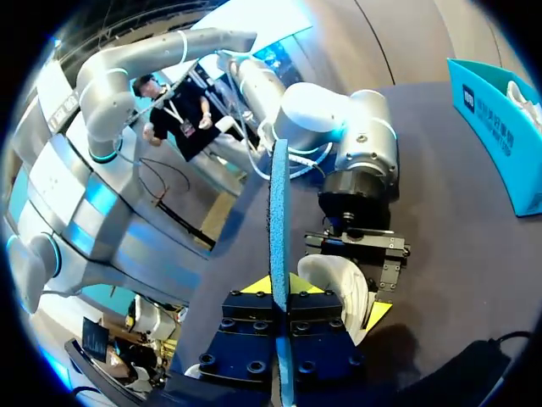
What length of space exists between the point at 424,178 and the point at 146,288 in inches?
36.25

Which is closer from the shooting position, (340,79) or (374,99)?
(374,99)

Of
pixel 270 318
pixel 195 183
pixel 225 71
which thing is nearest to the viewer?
pixel 270 318

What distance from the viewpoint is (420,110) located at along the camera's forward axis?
315 mm

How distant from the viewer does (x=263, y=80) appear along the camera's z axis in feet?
1.082

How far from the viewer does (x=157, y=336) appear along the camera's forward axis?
1194 millimetres

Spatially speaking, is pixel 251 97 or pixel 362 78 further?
pixel 362 78

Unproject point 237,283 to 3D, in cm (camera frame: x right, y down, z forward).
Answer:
(-8.8, 14.5, 31.5)

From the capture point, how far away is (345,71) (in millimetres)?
1263

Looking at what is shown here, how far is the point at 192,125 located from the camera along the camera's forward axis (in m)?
1.100

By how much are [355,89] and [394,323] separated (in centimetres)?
191.3

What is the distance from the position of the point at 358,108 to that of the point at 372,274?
0.829ft

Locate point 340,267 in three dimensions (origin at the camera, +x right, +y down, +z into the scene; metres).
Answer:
(0.045, 0.047, 0.132)

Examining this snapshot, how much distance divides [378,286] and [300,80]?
2170mm

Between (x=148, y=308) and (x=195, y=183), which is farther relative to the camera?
(x=195, y=183)

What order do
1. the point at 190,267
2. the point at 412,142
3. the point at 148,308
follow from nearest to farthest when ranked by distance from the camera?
the point at 412,142, the point at 190,267, the point at 148,308

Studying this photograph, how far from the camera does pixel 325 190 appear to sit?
0.164 metres

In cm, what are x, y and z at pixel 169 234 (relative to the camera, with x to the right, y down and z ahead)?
(-47.0, 10.7, 62.6)

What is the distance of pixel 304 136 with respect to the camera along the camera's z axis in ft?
0.892

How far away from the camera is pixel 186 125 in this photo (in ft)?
3.537

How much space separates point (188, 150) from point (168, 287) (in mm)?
995

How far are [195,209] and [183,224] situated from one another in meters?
1.166

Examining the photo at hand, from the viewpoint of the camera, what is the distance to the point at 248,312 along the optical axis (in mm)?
73
